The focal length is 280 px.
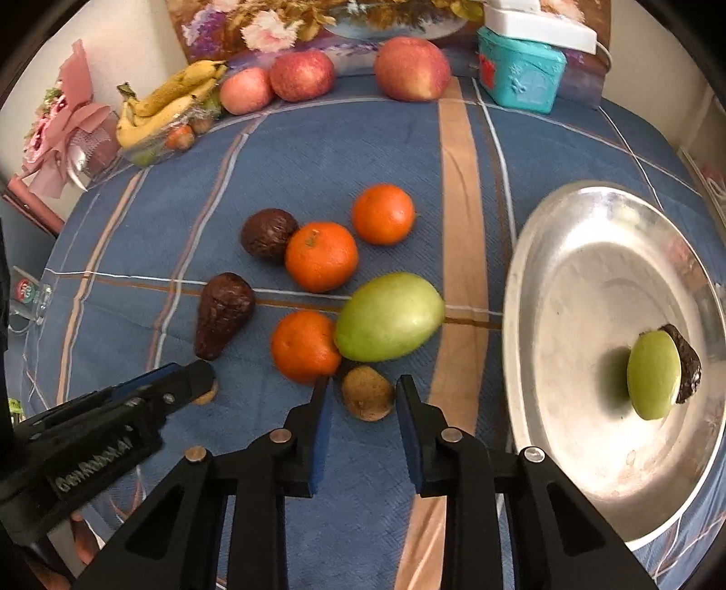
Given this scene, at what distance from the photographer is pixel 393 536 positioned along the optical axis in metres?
0.106

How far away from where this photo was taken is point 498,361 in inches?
5.05

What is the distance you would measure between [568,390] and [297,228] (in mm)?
180

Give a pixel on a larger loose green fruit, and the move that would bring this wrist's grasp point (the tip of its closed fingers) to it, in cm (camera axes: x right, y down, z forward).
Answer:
[388, 318], offset (1.0, -3.4, -1.5)

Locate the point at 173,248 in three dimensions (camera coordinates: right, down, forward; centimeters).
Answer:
(-16.4, -5.5, 19.7)

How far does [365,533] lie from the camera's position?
10.9 centimetres

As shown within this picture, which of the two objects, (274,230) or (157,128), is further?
(157,128)

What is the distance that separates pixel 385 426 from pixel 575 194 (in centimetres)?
17.1

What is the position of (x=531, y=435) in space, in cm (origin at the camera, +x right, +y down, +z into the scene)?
(7.3, 5.3, 9.5)

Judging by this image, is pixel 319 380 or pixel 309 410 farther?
pixel 319 380

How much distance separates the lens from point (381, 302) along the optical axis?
0.379 feet

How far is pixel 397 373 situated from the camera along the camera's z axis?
13.5 centimetres

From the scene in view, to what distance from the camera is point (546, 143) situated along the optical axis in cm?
16.7

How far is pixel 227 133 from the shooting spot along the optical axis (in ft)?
0.813

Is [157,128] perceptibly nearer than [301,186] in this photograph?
No

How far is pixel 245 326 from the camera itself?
158 millimetres

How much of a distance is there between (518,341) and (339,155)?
0.180 meters

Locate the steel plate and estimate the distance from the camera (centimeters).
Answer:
[590,272], 13.2 centimeters

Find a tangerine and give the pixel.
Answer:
(305,347)

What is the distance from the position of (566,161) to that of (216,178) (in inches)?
12.29
